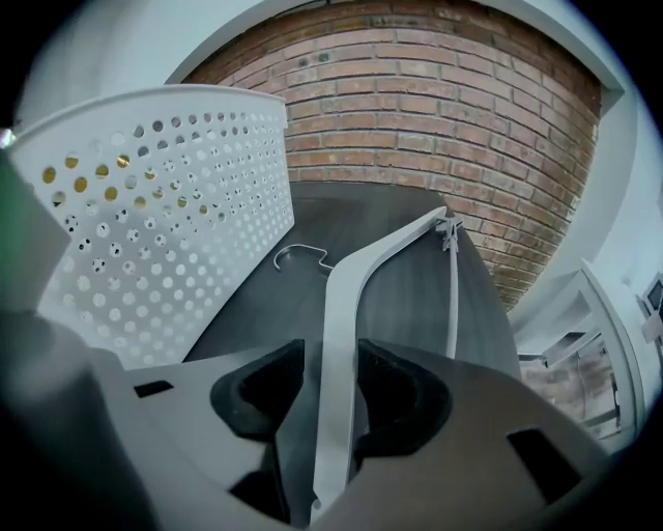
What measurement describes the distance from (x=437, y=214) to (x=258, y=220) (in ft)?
0.934

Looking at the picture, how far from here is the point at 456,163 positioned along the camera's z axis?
35.8cm

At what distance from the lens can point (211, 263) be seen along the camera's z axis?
0.140 meters

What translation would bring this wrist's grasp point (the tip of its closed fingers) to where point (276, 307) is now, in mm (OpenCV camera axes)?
(-49, -3, 56)

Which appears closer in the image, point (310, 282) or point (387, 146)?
point (310, 282)

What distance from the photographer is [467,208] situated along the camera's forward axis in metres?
0.422

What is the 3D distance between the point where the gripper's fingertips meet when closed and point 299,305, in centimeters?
6.1

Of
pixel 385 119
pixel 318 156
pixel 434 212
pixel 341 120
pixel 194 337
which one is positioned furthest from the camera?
pixel 318 156

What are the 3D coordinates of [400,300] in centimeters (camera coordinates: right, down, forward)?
(7.8, 4.1, 15.6)

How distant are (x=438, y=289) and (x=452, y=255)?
0.062 meters

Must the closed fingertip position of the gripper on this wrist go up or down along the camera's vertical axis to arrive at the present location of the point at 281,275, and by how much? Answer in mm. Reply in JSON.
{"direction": "up", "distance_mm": 35}

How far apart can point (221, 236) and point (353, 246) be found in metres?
0.176

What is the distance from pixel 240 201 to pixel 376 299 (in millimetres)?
186

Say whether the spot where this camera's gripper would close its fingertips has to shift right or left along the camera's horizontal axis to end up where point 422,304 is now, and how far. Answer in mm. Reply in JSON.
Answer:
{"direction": "right", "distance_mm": 109}

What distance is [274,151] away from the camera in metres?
0.186

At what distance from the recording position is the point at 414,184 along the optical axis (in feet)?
1.482

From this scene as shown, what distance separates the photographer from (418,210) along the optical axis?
12.82 inches

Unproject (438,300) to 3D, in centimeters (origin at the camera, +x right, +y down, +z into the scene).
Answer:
(12.4, 4.3, 15.0)

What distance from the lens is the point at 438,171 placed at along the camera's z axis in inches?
15.67

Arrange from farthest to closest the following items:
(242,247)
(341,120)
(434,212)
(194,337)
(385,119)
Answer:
(341,120) → (385,119) → (434,212) → (242,247) → (194,337)

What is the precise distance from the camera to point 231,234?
0.518 ft

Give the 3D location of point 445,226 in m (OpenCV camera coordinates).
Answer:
(0.191, -0.056, 0.213)

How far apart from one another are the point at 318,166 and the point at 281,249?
1.445 feet

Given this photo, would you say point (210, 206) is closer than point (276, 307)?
Yes

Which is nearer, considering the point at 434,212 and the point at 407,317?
the point at 407,317

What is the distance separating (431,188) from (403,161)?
0.129 meters

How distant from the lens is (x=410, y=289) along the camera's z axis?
164mm
